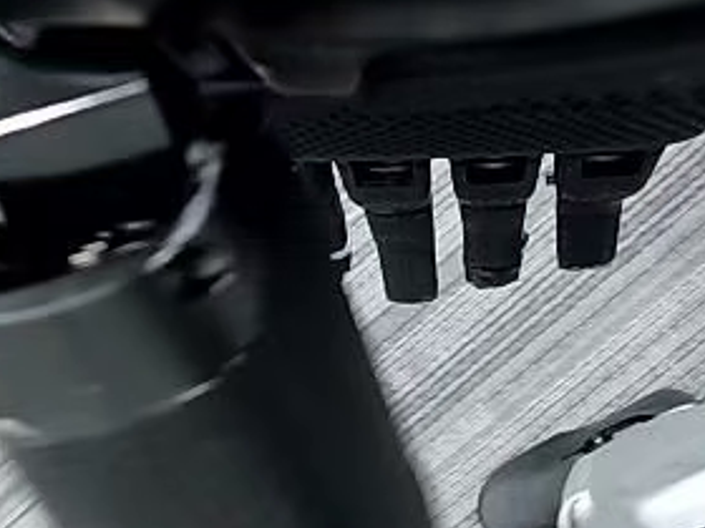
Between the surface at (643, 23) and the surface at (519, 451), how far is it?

Estimated: 48.5 centimetres.

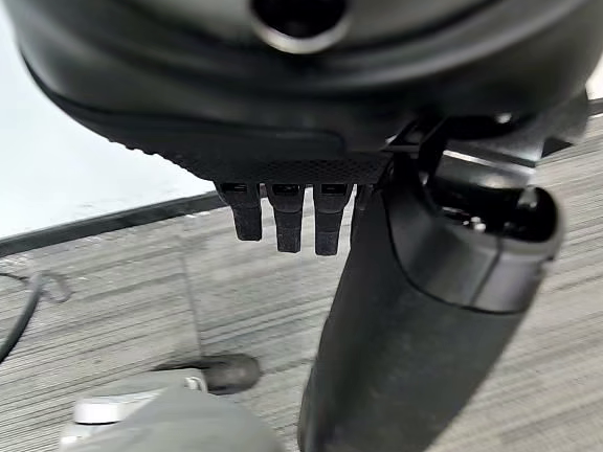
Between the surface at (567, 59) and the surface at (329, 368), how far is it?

Estimated: 7.4 centimetres.

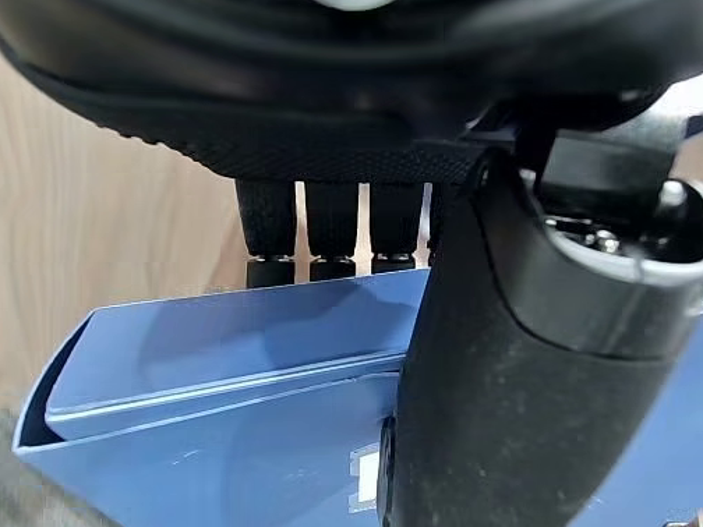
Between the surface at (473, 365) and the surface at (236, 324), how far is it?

Estimated: 6.3 centimetres.

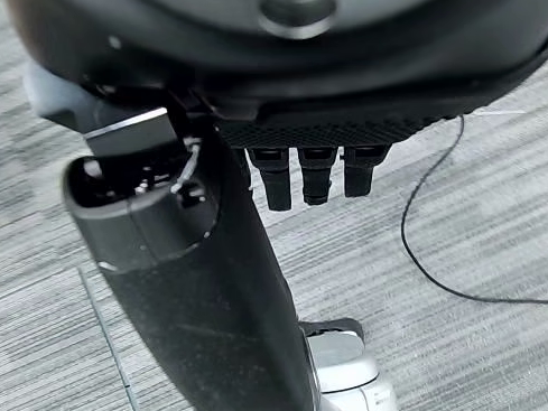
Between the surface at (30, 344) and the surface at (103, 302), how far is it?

Estimated: 13.2 centimetres.

